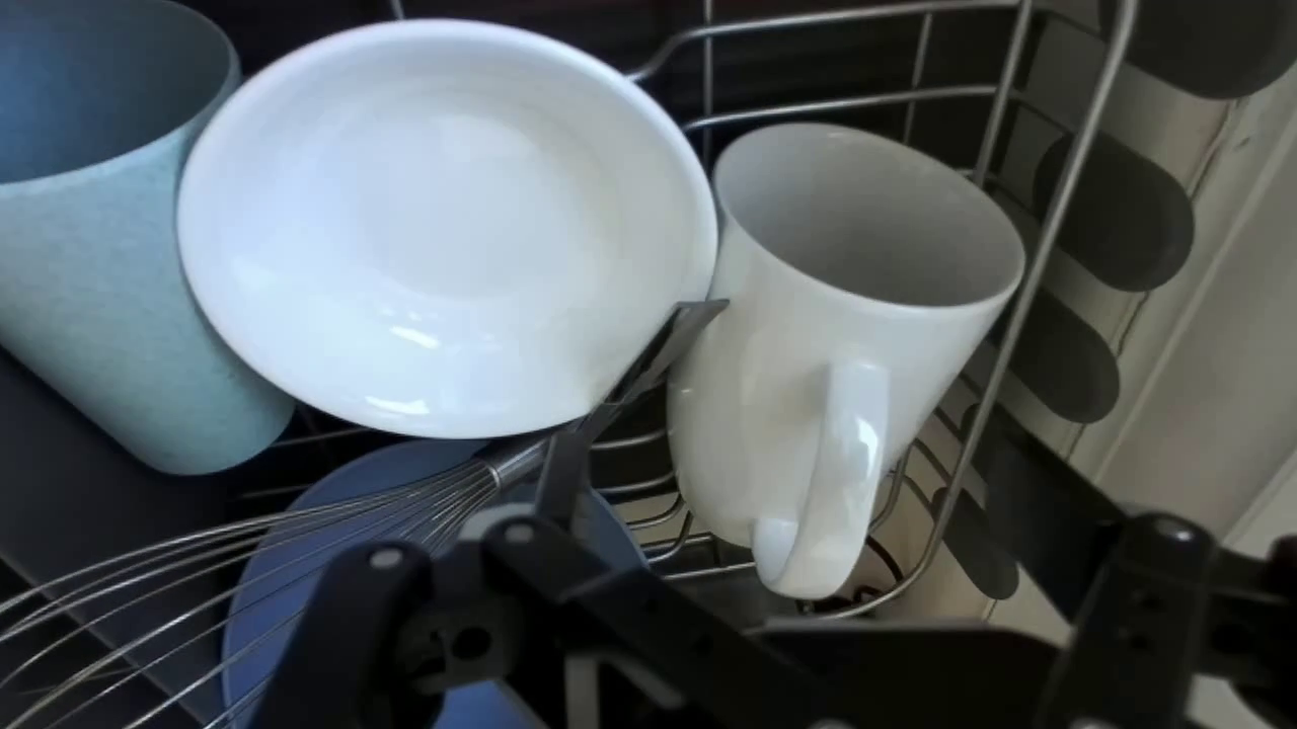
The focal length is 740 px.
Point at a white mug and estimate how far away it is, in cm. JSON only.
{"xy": [832, 345], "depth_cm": 20.0}
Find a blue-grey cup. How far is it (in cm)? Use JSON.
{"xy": [91, 204], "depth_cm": 16.1}
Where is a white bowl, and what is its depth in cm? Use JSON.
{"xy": [448, 225], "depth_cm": 21.4}
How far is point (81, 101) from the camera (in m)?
0.20
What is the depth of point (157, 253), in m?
0.18
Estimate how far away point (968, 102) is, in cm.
26.1
